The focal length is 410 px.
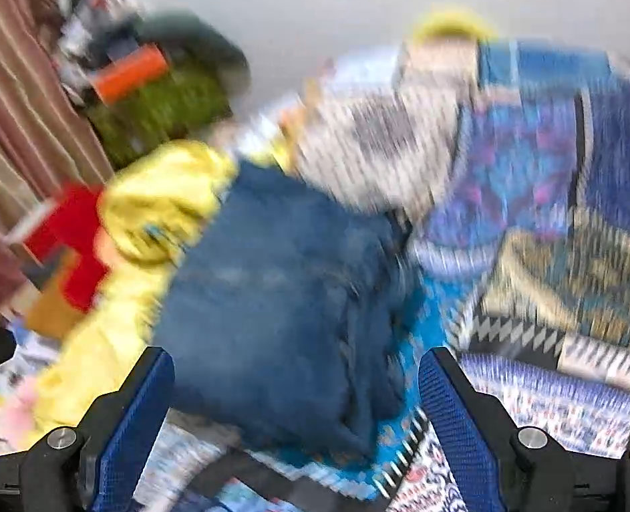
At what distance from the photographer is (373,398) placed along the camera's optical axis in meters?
0.290

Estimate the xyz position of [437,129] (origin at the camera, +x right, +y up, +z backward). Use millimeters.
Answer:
(179, 182, -558)

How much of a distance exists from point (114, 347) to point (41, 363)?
14.11 inches

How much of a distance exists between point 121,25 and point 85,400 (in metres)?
1.424

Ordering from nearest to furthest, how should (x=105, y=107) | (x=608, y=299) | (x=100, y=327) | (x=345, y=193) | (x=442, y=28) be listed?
(x=608, y=299)
(x=100, y=327)
(x=345, y=193)
(x=442, y=28)
(x=105, y=107)

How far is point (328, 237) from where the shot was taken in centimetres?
36.0

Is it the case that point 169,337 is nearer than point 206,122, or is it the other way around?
point 169,337

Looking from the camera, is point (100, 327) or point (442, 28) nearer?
point (100, 327)

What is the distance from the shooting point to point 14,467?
0.209 ft

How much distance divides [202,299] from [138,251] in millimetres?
217

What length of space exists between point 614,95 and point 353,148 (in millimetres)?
412

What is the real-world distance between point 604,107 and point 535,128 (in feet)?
0.382

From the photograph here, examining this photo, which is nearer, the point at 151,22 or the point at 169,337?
the point at 169,337

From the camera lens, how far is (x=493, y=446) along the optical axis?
0.076 m

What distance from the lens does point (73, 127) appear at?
1.495 metres

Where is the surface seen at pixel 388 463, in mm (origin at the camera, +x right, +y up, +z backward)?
(55, -152, -272)

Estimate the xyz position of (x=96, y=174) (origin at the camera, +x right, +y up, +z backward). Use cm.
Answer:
(-96.0, 35.9, -161.1)

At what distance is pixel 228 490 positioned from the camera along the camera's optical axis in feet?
1.046

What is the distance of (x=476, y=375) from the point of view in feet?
0.944

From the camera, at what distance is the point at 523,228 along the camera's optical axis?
409mm

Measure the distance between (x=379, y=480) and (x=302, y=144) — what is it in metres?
0.460

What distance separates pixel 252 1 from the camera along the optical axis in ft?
4.512

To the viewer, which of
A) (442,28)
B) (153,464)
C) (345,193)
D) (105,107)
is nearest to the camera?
(153,464)
